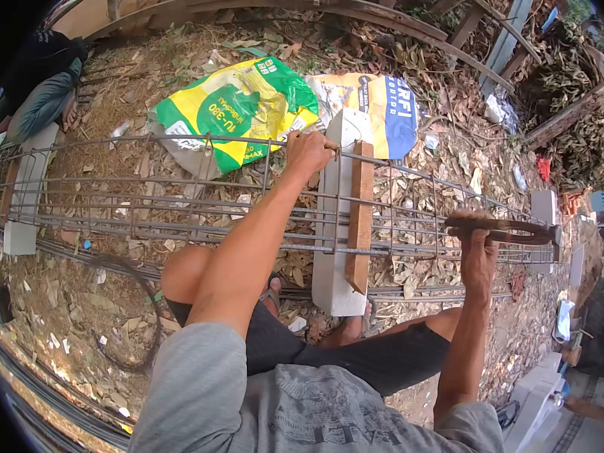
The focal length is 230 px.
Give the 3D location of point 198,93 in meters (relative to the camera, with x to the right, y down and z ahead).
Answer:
(-0.349, -0.437, 0.616)

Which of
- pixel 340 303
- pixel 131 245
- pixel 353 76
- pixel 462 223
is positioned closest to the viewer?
pixel 462 223

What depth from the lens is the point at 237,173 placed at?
71.7cm

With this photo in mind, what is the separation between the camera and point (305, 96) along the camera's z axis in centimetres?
69.0

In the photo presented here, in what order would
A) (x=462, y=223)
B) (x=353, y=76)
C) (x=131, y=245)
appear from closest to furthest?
(x=462, y=223) < (x=131, y=245) < (x=353, y=76)

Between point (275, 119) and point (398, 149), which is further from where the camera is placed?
point (398, 149)

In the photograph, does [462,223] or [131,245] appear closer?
[462,223]

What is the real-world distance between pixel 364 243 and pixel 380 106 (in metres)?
0.582

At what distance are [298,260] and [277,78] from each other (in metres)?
0.634

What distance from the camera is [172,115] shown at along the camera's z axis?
591 mm

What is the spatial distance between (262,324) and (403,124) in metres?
0.854

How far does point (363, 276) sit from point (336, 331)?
0.312m

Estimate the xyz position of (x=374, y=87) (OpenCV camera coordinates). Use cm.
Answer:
(26.6, -54.2, 75.0)

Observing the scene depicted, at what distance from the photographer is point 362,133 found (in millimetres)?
604

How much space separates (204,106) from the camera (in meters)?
0.636

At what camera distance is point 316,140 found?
444mm

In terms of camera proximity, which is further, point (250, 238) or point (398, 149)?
point (398, 149)

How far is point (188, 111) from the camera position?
2.019ft

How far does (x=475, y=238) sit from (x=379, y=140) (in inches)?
24.61

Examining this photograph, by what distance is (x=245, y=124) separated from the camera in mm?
664

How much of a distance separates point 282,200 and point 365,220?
0.236 metres

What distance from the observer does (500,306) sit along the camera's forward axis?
0.888 m

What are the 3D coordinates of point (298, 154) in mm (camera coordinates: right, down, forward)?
(-9, -140, 434)
